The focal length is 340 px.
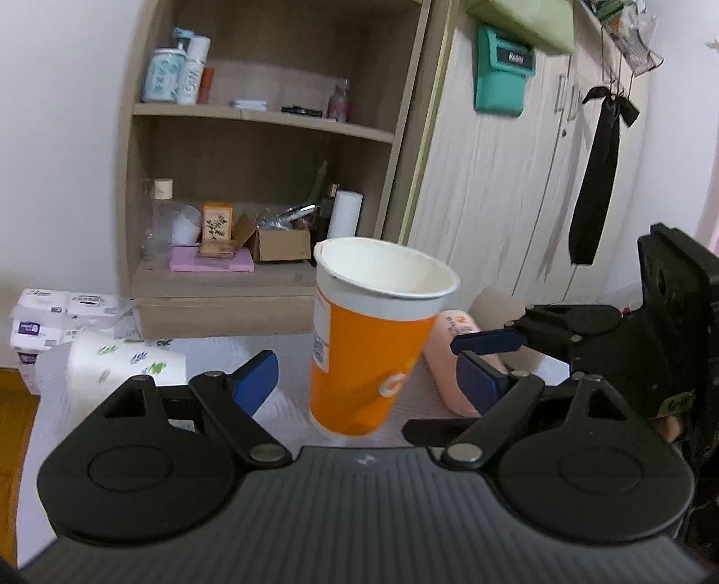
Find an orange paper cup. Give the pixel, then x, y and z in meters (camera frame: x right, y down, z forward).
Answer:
[364,355], at (0.000, 0.043, 0.191)

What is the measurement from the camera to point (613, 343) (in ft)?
0.514

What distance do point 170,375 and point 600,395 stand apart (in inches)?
8.64

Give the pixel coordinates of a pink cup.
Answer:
(454,360)

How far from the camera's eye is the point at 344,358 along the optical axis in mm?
195

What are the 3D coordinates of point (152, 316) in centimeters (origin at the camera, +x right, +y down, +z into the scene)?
(-38.5, 6.4, 52.1)

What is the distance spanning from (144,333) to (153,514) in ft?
2.055

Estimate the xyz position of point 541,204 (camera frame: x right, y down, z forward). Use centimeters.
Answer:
(46.4, -20.1, 77.0)

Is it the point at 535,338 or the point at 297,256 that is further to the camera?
the point at 297,256

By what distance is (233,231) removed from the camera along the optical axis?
2.496 ft

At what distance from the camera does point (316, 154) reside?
0.820 meters

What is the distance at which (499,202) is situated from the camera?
27.50 inches

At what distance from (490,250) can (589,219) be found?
30.4cm

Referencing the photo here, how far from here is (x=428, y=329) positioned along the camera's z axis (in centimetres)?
20.0

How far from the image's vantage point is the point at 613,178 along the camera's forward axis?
67.2cm

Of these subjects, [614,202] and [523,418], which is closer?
[523,418]

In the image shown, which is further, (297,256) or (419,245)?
(297,256)

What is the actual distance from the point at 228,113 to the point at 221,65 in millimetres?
307

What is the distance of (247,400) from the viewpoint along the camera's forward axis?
0.104 m
